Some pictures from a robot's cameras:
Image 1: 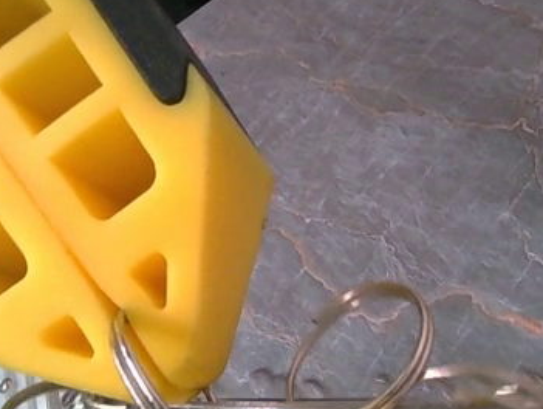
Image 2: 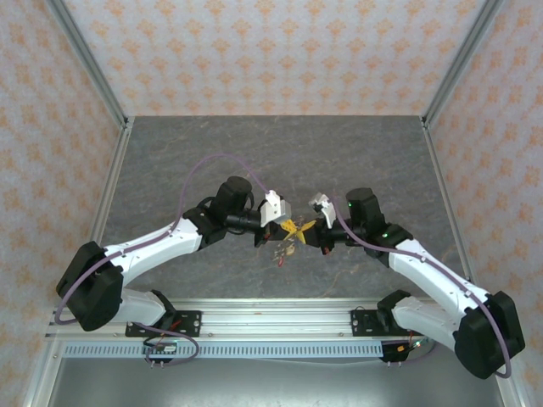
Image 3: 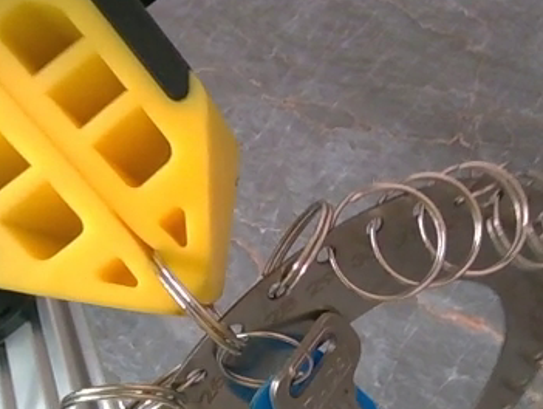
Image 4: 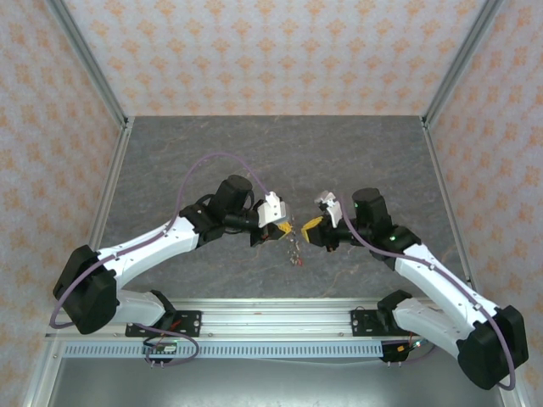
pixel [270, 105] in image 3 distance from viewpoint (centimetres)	41.6
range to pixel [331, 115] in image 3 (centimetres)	38.3
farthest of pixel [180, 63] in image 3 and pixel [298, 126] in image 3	pixel [298, 126] in image 3
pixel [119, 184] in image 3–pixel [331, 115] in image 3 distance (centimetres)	29.3
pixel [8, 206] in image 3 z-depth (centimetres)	10.0
